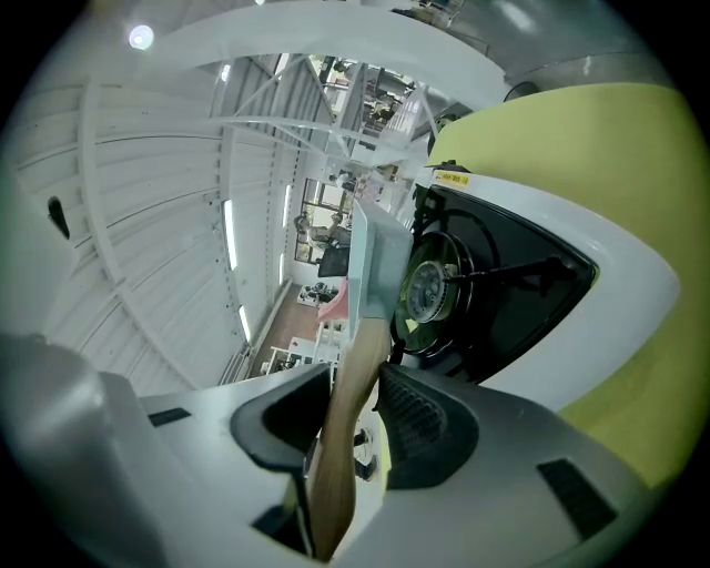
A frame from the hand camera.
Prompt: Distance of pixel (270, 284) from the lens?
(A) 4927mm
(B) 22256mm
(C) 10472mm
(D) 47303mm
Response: (A) 4927mm

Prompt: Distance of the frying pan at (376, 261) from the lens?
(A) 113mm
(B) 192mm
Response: (A) 113mm

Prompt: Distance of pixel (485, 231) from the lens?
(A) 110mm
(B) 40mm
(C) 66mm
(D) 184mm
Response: (A) 110mm

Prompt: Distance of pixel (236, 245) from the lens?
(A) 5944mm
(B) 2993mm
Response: (B) 2993mm

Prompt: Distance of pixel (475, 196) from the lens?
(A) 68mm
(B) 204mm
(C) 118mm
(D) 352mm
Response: (C) 118mm

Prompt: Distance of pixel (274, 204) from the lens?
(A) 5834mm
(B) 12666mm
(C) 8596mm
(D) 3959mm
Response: (D) 3959mm

